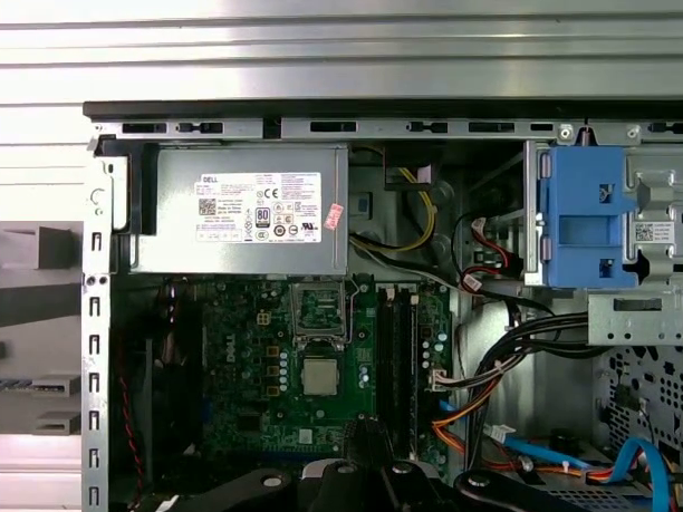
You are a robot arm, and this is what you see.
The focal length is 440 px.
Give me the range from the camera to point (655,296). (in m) 0.257 m
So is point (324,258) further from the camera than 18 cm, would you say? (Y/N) Y
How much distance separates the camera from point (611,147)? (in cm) 25.2 cm
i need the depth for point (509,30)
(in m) 0.430 m
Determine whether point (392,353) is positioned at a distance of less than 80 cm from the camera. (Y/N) Y
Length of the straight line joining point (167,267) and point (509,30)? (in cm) 38.7 cm
